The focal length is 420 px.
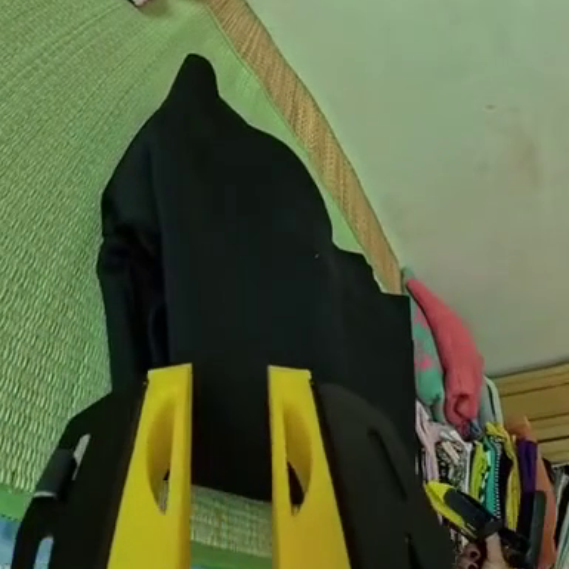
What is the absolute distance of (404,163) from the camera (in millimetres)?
1224

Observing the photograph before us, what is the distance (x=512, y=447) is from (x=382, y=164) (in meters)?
0.925

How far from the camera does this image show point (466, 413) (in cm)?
132.3

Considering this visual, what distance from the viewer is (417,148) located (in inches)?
46.49

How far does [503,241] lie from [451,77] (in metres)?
0.629

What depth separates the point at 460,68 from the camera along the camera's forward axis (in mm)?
991

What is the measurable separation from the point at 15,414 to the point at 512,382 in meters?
2.148

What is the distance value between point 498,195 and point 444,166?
0.220 metres

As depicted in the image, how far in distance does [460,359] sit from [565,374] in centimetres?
90.3

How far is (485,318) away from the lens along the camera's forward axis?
5.529 feet

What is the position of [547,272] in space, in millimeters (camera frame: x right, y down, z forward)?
(1011, -93, 1467)

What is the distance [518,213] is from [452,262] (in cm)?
29.7

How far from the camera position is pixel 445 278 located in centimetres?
155.3

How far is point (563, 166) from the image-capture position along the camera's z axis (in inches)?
45.16

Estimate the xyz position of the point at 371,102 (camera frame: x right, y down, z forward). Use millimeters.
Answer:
(239, -494, 1092)

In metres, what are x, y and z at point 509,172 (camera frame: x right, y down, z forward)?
(0.687, -0.370, 1.198)

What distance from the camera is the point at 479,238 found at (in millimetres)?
1398

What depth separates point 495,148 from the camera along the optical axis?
3.759 feet
